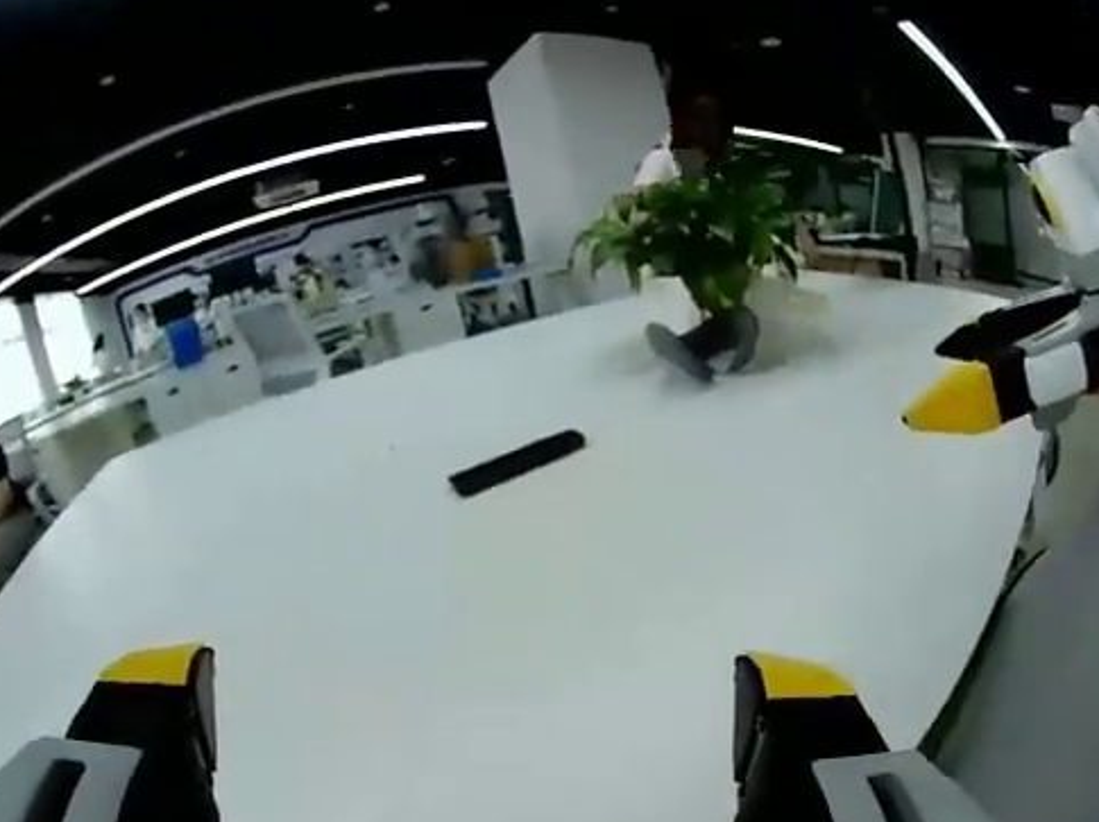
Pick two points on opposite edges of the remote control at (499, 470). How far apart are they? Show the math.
Actual size ≈ 15.3 cm
Opposite edges: (451, 490), (584, 437)
Apparent size = sqrt((584 - 451)^2 + (490 - 437)^2) = 143 px
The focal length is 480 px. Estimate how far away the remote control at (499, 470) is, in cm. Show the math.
Depth = focal length * actual size / apparent size = 480 * 15.3 / 143 = 51.4 cm
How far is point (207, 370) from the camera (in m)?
2.27
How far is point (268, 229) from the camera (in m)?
4.42
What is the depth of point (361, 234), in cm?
453.2
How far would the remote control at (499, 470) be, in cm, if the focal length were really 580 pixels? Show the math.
Depth = focal length * actual size / apparent size = 580 * 15.3 / 143 = 62.1 cm
